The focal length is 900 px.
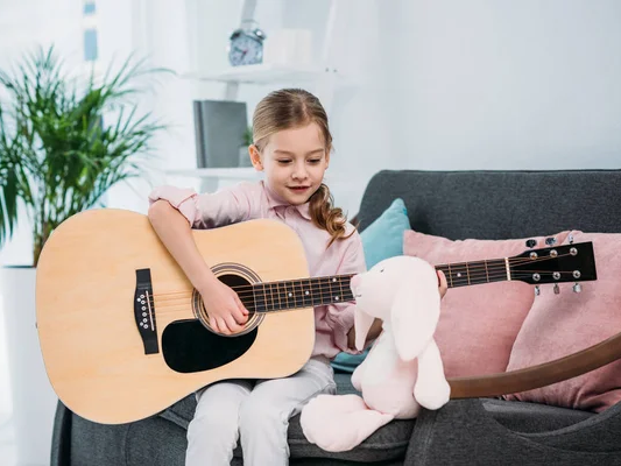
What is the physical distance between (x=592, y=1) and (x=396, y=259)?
1.20 metres

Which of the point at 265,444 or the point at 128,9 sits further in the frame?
the point at 128,9

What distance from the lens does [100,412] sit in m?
1.84

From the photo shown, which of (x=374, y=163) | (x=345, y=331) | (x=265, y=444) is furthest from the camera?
(x=374, y=163)

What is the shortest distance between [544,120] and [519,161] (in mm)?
146

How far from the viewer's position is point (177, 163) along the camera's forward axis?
13.2 feet

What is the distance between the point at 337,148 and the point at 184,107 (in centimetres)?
104

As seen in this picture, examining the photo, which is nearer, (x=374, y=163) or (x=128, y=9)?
(x=374, y=163)

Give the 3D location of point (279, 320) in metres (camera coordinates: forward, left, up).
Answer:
(1.85, 0.06, -0.18)

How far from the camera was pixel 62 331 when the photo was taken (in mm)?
1869

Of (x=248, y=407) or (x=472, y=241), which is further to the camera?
(x=472, y=241)

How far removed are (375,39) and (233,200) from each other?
1248 millimetres

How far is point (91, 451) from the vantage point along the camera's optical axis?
2.32 metres

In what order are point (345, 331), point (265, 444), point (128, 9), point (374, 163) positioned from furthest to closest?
point (128, 9)
point (374, 163)
point (345, 331)
point (265, 444)

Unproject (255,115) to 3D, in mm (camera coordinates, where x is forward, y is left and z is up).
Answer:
(2009, 122, 261)

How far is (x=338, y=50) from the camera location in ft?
9.97

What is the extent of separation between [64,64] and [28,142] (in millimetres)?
1194

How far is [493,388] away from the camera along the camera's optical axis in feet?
5.16

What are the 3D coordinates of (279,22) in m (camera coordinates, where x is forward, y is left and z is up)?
(3.44, 0.12, 0.80)

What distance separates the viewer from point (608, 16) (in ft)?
7.83

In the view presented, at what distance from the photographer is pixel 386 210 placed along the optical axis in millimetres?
2602

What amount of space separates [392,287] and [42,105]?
171 centimetres

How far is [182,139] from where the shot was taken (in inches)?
157
